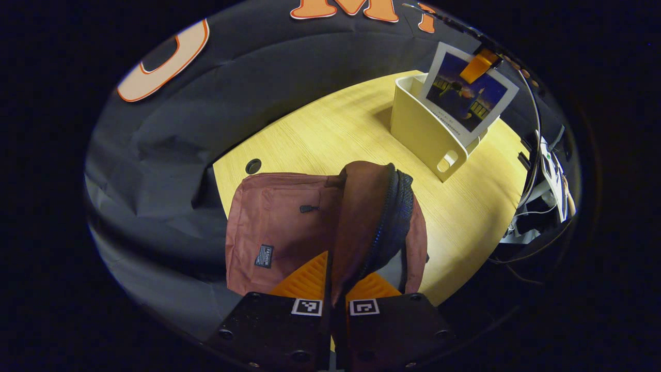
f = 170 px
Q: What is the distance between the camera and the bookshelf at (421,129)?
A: It's about 309 millimetres away.
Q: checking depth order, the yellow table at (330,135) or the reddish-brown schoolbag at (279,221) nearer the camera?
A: Looks like the reddish-brown schoolbag.
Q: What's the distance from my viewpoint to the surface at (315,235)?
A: Estimated at 280 millimetres.
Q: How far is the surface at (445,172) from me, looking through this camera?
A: Its depth is about 331 millimetres.
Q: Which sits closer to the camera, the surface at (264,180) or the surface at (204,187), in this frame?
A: The surface at (264,180) is nearer the lens.
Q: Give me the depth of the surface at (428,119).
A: The depth is 266 millimetres.
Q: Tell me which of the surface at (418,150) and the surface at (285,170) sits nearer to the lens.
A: Closer: the surface at (418,150)
